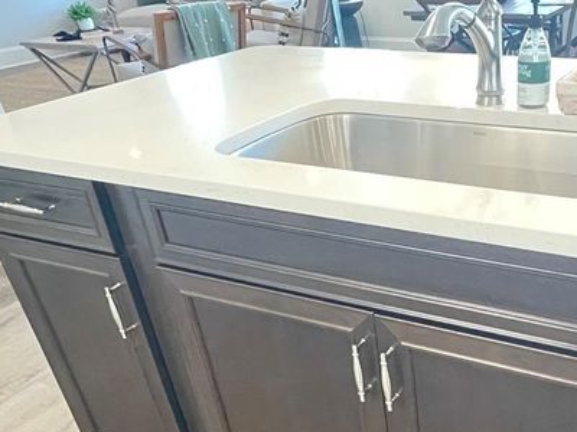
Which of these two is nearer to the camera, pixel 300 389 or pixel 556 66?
pixel 300 389

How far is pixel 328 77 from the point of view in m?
1.65

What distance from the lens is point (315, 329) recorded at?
1.08 metres

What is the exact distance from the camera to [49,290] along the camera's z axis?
4.99 ft

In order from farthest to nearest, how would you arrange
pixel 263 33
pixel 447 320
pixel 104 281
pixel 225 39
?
1. pixel 263 33
2. pixel 225 39
3. pixel 104 281
4. pixel 447 320

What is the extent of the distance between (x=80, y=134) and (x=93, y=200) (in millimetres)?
146

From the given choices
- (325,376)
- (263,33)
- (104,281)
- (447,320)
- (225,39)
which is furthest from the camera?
(263,33)

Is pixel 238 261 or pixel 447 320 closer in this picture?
pixel 447 320

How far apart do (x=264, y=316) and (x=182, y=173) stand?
11.0 inches

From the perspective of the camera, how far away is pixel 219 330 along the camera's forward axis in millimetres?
1244

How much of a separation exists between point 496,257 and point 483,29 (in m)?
0.68

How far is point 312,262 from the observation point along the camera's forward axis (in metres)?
1.03

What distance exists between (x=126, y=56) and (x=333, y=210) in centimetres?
527

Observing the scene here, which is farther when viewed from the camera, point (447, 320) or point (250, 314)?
point (250, 314)

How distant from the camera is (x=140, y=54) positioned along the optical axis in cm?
519

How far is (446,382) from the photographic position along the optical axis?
0.95 m

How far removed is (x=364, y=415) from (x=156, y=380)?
0.53 m

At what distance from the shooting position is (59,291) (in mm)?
1496

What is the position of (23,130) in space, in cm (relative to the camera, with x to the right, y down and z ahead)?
(-48, -15, 141)

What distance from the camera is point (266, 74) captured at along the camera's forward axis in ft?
5.71

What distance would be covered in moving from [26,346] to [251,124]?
5.28 ft

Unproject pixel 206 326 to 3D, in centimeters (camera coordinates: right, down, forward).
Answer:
(-14, 22, 126)

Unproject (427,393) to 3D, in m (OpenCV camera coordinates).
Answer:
(0.23, 0.30, 0.99)
